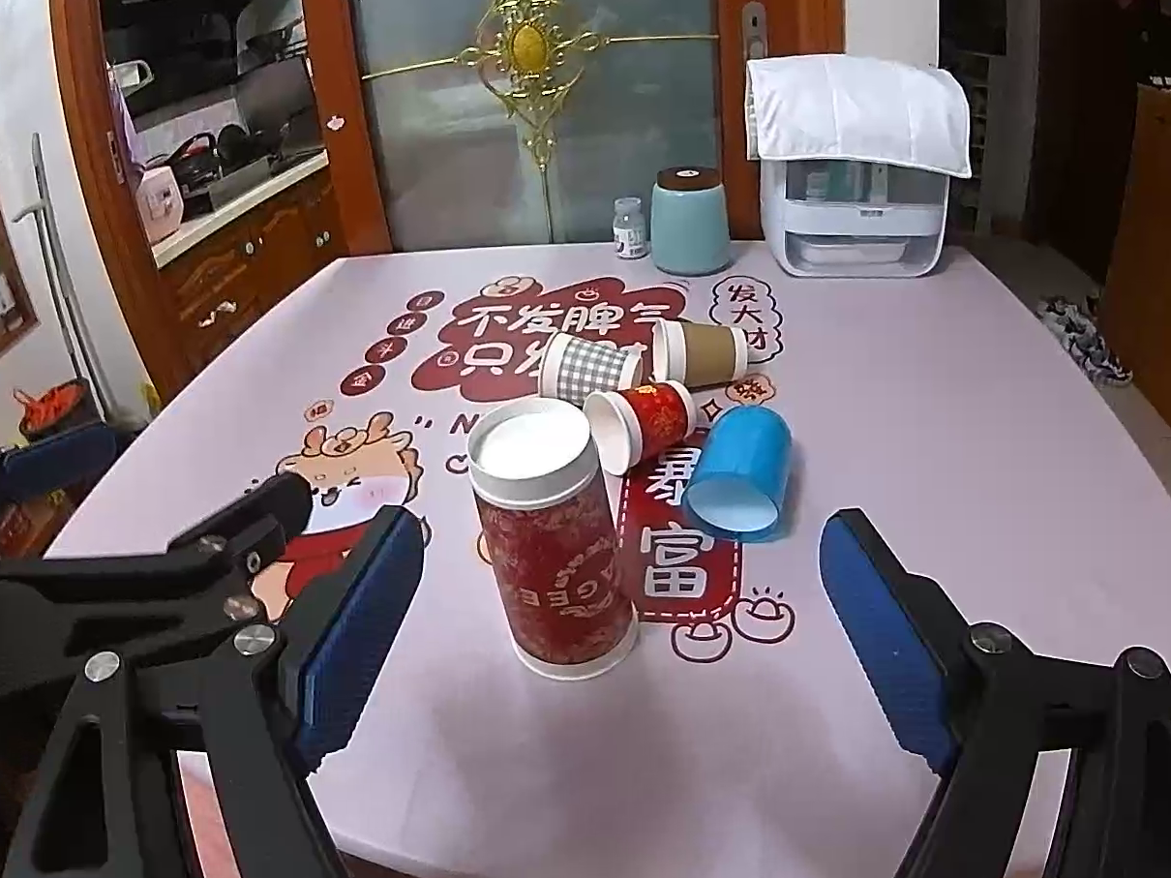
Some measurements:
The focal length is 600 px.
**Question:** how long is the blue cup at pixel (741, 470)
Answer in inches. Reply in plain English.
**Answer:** I'd guess 4.2 inches.

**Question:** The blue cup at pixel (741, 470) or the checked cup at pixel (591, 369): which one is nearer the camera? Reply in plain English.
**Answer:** The blue cup is the nearer one.

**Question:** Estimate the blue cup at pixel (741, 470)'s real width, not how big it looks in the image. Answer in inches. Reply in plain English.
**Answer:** About 2.8 inches.

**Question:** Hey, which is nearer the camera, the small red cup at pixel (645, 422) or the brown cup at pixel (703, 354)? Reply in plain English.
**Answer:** Closer: the small red cup

